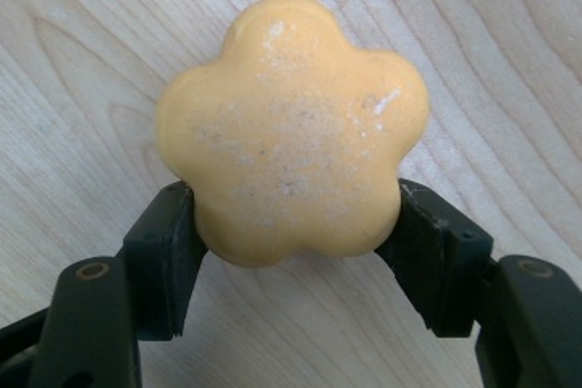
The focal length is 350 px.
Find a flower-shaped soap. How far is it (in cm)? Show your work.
Position in the image: (291, 122)
Edges: (183, 75), (398, 212)
Span in pixels = √((398 − 183)² + (212 − 75)²) = 255 px
True span ≈ 5.3 cm
Depth = focal length × true span ÷ span in pixels = 350 × 5.3 ÷ 255 = 7.3 cm
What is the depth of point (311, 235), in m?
0.075
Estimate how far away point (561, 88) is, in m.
0.107
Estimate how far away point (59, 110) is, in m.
0.107
